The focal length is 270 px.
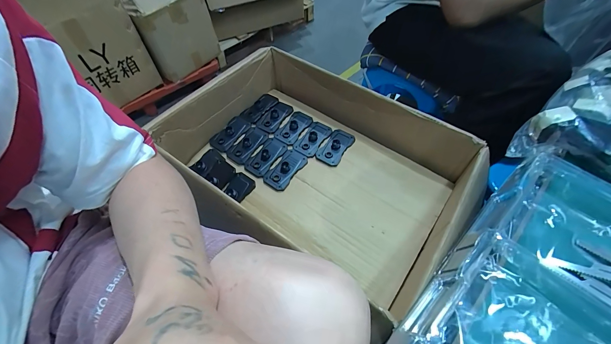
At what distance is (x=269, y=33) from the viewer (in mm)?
1723

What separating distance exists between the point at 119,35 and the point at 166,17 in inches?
8.09

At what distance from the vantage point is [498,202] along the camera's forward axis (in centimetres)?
24.2

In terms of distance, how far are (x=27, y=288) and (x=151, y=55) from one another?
1.232m

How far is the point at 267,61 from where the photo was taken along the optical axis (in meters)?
0.767

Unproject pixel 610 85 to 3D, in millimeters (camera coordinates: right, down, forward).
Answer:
(326, -93, 289)

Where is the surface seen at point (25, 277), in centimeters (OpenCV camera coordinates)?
(-27.9, 10.5, 27.0)

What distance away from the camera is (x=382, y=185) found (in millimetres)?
626

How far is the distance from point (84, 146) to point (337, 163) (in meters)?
0.494

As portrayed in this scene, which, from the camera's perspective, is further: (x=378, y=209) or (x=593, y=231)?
(x=378, y=209)

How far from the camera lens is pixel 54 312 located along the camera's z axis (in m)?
0.272

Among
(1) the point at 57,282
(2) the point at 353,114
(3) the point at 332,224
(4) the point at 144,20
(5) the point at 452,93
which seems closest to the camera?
(1) the point at 57,282

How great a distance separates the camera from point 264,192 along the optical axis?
2.010ft

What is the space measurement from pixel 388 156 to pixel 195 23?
45.38 inches

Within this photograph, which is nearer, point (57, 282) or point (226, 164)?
point (57, 282)

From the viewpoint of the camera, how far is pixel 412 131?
62.6 cm

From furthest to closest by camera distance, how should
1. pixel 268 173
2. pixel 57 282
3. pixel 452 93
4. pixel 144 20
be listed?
pixel 144 20 > pixel 452 93 > pixel 268 173 > pixel 57 282

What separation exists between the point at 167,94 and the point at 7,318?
1286 mm

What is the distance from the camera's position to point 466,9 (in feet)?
2.224

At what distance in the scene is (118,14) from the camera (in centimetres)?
105.1

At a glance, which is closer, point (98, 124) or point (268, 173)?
point (98, 124)

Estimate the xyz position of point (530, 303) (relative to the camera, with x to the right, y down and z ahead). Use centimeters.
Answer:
(16.9, 9.8, 20.3)

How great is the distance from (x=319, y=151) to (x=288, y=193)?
0.454 feet
